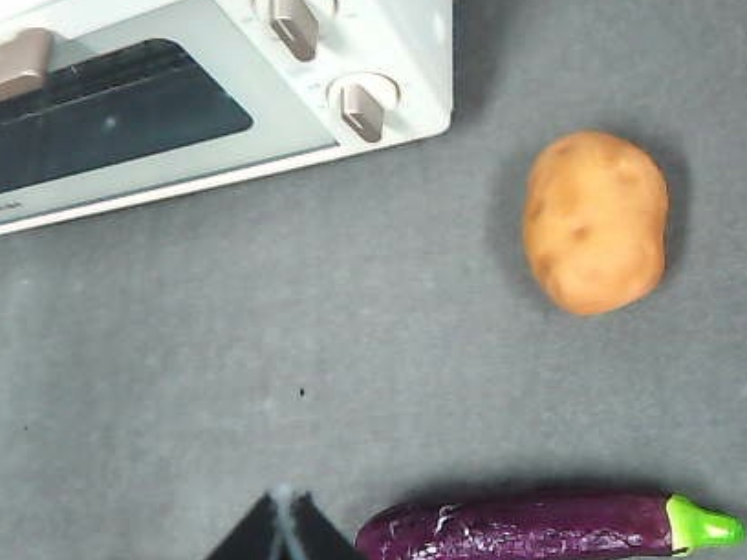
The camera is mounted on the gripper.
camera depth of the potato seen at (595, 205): 377 mm
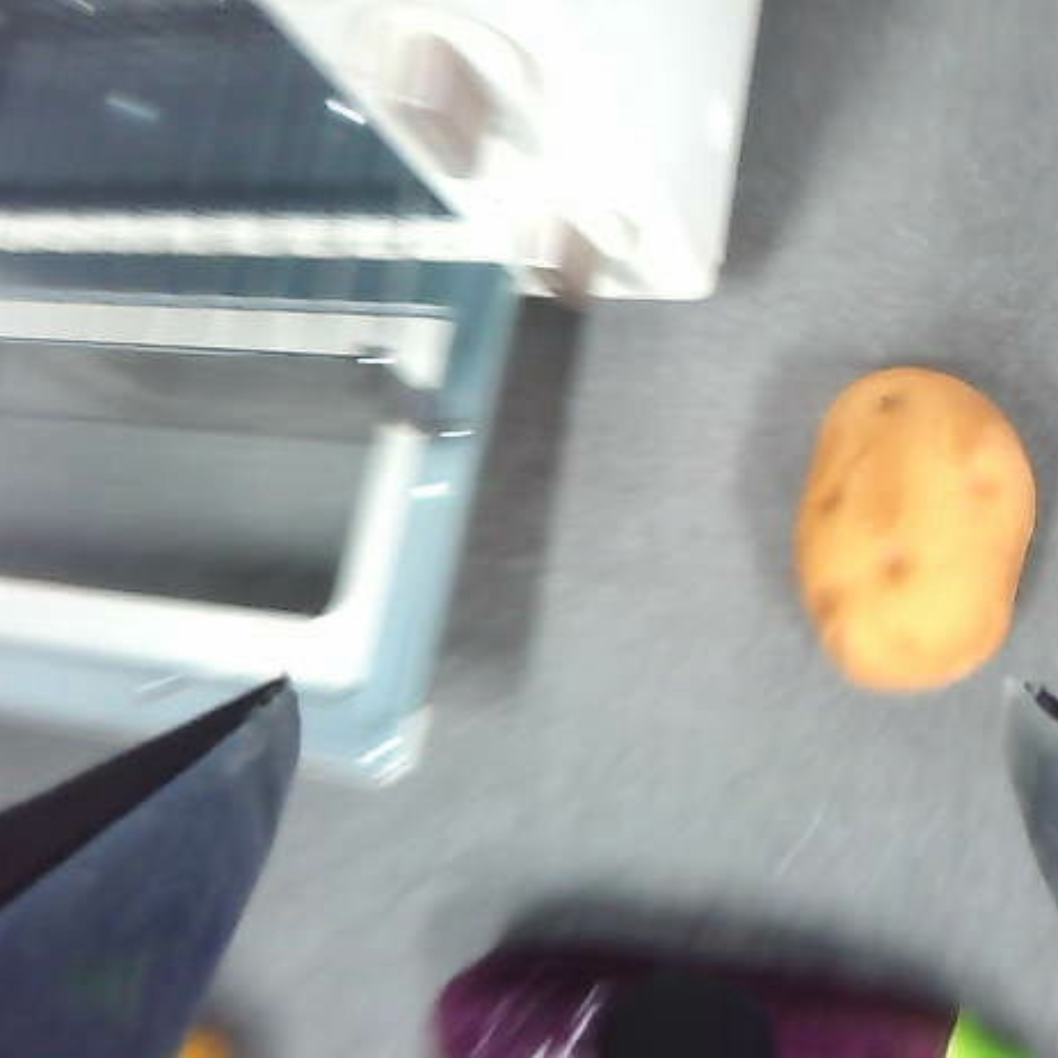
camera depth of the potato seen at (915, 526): 274 mm
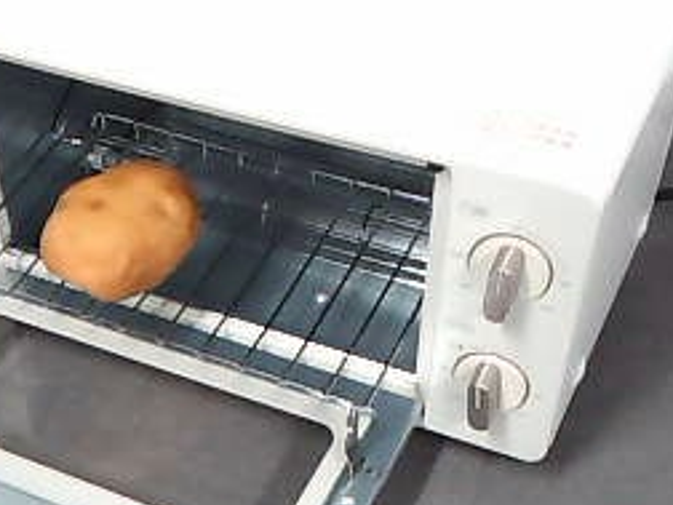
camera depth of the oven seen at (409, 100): 530 mm
